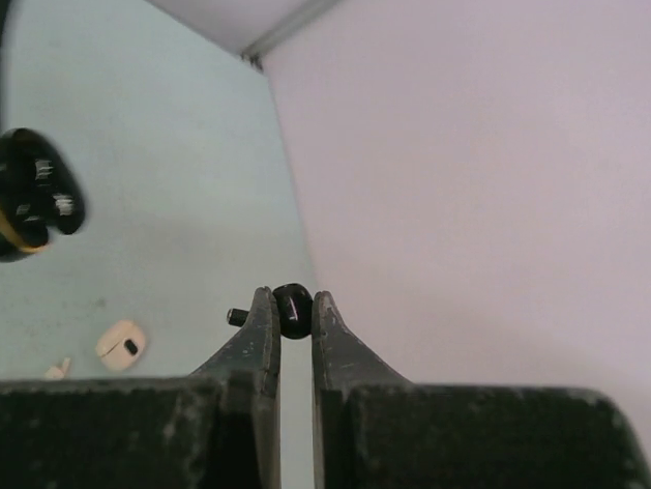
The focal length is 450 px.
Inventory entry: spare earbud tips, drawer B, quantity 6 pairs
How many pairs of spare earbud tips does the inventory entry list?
The entry lists 6 pairs of spare earbud tips.
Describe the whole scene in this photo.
Two dark gripper fingers hold a small, glossy object between their tips. To the left are a dark open case at the edge, a pale rounded case and a tiny pale item on a light greenish surface. A plain pinkish surface fills the right side.
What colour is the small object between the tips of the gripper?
The object is black.
Could you estimate how far the black earbud at pixel [293, 311] is from the camera?
0.137m
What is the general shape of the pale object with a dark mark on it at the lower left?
It is a rounded, roughly oval shape.
